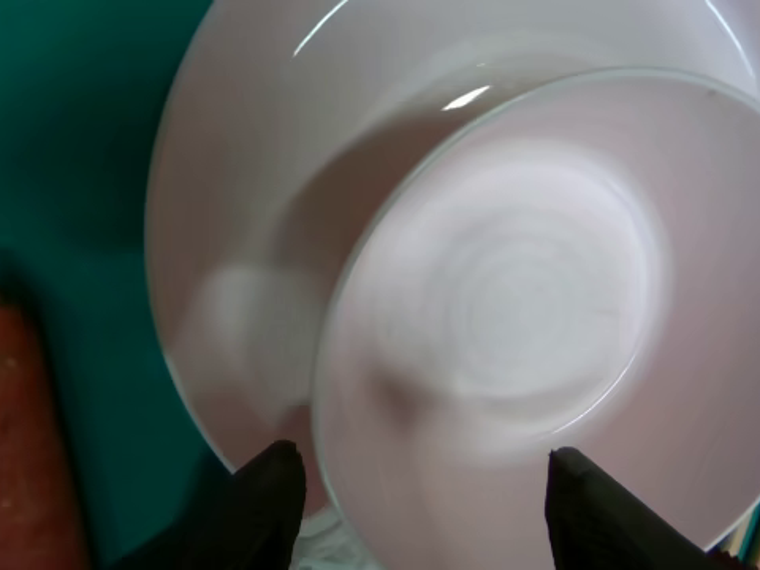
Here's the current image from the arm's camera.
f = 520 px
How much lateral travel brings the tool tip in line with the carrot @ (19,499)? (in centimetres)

Around 9.1 cm left.

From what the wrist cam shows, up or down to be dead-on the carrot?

Camera frame says down.

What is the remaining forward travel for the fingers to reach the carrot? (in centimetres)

The carrot is 1.0 cm ahead.

